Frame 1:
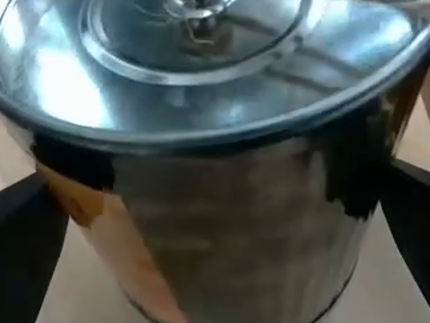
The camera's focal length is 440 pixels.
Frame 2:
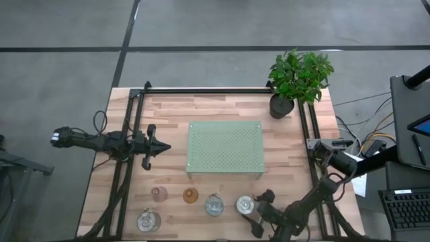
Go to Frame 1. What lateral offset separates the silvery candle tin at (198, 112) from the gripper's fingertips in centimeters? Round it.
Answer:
1 centimetre left to line up with the silvery candle tin at (198, 112).
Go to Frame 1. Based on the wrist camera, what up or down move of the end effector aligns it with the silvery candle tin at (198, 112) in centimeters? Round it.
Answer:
You need 3 centimetres up.
